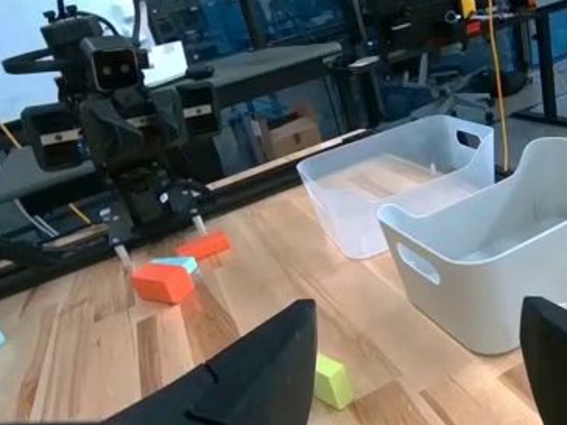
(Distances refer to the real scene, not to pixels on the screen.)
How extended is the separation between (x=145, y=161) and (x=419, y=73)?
325.6 centimetres

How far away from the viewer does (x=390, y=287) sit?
44.9 centimetres

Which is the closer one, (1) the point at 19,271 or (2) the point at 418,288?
(2) the point at 418,288

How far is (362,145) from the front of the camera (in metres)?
0.693

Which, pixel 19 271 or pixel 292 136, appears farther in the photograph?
pixel 292 136

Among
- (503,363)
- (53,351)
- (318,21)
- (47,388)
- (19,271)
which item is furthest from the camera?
(318,21)

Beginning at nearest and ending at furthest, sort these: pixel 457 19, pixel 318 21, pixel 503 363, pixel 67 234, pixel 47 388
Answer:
1. pixel 503 363
2. pixel 47 388
3. pixel 67 234
4. pixel 457 19
5. pixel 318 21

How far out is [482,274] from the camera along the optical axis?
291 mm

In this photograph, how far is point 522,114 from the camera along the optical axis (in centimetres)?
352.8

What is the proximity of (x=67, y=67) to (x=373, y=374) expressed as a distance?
1.551 feet

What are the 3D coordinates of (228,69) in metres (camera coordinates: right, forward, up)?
(-0.126, 1.272, 0.344)

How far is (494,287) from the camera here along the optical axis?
0.968 feet

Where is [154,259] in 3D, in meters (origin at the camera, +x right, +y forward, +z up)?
(-0.161, 0.691, -0.061)

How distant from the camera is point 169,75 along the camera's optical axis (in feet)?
5.099

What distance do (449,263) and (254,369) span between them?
0.825 ft

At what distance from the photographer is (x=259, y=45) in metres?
1.773

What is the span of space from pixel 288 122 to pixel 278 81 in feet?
8.572

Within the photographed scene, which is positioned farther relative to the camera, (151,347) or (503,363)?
(151,347)

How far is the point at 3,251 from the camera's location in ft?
2.329

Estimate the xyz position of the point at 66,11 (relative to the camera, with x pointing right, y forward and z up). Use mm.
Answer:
(-236, 620, 223)

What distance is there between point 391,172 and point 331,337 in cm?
35.9

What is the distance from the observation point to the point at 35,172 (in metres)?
1.132

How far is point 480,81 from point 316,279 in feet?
13.369
